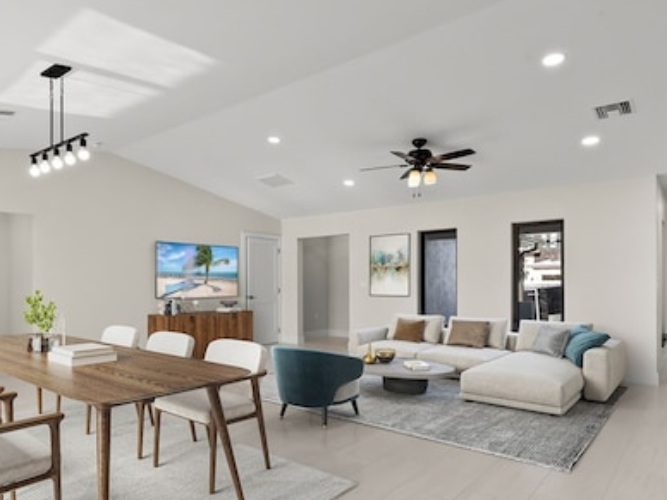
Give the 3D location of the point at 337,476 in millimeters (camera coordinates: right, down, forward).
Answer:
(16, 1388, 2983)

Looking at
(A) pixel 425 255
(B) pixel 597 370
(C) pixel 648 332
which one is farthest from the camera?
(A) pixel 425 255

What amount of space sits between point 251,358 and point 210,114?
3.09 metres

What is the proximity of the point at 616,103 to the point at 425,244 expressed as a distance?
3.79 metres

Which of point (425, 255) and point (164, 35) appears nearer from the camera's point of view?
point (164, 35)

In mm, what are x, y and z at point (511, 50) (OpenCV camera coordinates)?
(1256, -1435, 3969)

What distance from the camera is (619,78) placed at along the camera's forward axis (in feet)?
14.1

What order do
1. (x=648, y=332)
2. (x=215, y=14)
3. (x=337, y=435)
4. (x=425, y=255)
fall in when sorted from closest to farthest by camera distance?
(x=215, y=14)
(x=337, y=435)
(x=648, y=332)
(x=425, y=255)

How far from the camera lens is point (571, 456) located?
3533 mm

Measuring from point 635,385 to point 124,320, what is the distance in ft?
21.0

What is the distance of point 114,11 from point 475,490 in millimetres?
3403

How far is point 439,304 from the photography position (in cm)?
823

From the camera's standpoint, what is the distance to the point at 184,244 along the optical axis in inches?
298

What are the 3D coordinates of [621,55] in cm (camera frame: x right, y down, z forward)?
(200, -136, 399)

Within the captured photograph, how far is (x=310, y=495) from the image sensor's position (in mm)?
2689

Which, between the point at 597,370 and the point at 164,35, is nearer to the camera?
the point at 164,35

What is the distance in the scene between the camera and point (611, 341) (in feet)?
19.0

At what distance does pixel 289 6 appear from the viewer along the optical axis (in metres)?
2.99

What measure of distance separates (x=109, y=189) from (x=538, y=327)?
5.75 metres

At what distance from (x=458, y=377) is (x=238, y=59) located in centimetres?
424

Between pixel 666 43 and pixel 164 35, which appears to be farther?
pixel 666 43

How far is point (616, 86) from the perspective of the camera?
14.6ft

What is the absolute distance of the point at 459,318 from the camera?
6767mm
